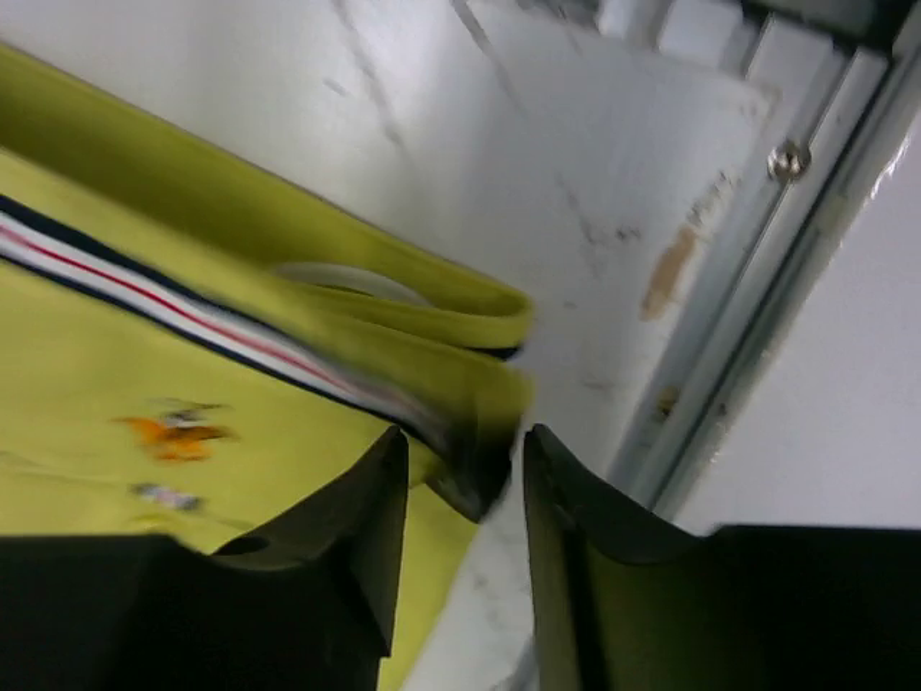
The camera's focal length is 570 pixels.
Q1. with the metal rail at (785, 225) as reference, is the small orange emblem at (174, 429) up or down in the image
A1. down

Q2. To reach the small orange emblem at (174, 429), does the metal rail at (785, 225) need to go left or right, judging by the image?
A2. left

